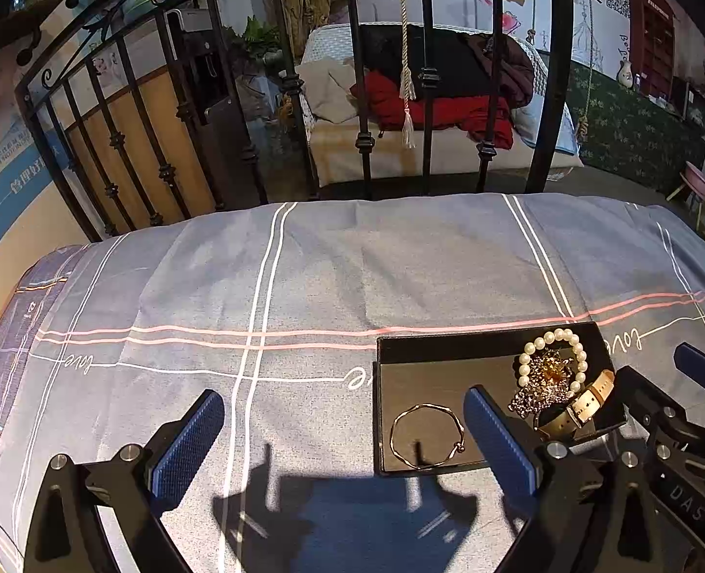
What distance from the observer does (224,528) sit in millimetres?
144

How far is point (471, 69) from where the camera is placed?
0.848 meters

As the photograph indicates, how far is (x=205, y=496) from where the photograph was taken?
0.159 m

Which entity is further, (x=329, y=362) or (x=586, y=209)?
(x=586, y=209)

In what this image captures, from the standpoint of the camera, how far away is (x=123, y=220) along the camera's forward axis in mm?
671

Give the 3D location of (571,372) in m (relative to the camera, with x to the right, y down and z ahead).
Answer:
(0.192, 0.071, 0.201)

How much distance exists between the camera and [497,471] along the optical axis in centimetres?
7.4

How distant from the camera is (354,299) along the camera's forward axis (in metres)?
0.274

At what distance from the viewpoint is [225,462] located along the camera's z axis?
0.590 ft

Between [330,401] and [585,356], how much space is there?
21.9 cm

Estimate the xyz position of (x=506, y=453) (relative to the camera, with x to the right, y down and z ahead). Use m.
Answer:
(0.047, 0.049, 0.071)

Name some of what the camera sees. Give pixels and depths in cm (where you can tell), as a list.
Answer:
- pearl bracelet (555, 338)
- thin gold bangle (427, 435)
- black tray (443, 350): 21.9 cm
- grey bedspread (297, 277): 29.5 cm
- beige-strapped watch (584, 403): 14.1 cm

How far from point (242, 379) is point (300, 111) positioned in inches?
17.75

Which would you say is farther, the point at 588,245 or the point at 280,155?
the point at 280,155

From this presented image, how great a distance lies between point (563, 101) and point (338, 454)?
607 mm

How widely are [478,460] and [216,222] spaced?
404 millimetres

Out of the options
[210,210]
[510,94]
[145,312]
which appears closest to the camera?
[145,312]

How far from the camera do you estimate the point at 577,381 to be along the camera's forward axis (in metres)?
0.193
